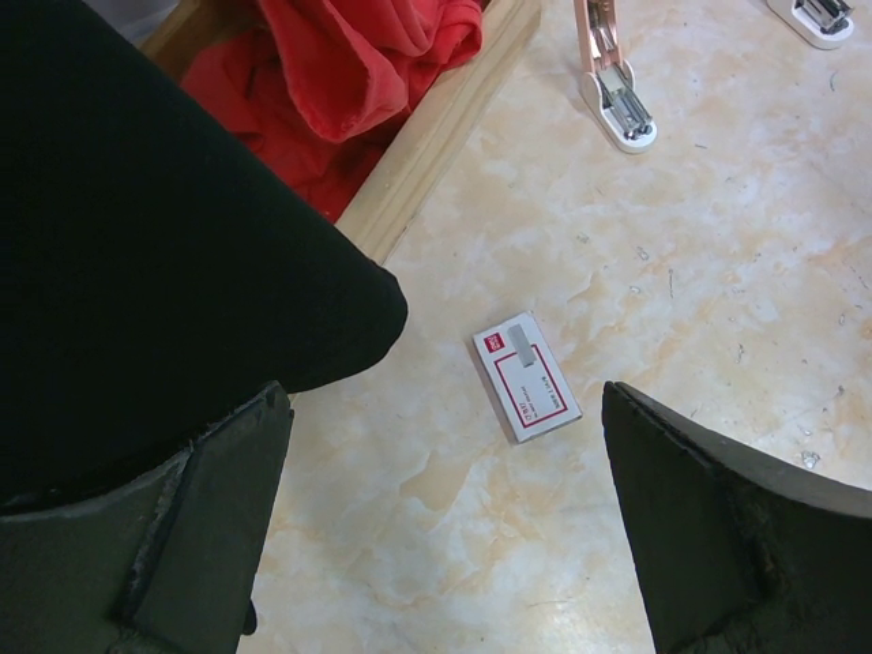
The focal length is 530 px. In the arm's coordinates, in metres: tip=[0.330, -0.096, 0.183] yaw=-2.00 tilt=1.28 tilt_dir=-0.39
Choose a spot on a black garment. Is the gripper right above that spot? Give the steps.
Black garment: pixel (177, 282)
Going straight down, the gripper lands at: (494, 476)
Error right in the picture ≈ -0.058 m
Error up in the picture ≈ 0.019 m
Picture right, in the arm's axes = (cos(yaw), sin(yaw)) = (cos(-2.00), sin(-2.00)) = (-0.416, -0.909)
Picture up, in the arm's axes = (-sin(yaw), cos(yaw)) = (0.909, -0.416)
Move = error right × picture right + error up × picture up = -0.058 × (-0.416, -0.909) + 0.019 × (0.909, -0.416) = (0.041, 0.045) m
Goal = tip + move = (0.330, -0.096) + (0.041, 0.045) = (0.371, -0.051) m
Length of the move = √(0.041² + 0.045²) = 0.061 m
Lined up (within 0.02 m)? 0.061 ≥ 0.02, so no
